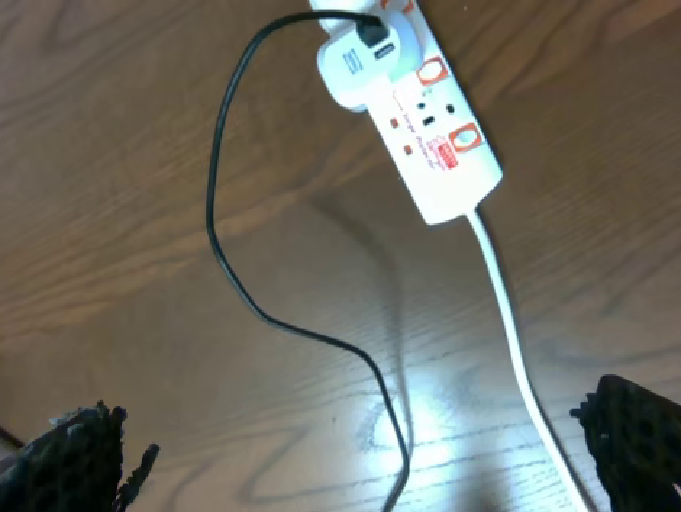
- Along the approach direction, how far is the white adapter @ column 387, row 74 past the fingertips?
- 10.6in
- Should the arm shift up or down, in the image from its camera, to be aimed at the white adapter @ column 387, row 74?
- Up
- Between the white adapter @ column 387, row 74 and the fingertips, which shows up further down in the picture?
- The fingertips
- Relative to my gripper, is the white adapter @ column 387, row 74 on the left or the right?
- Right
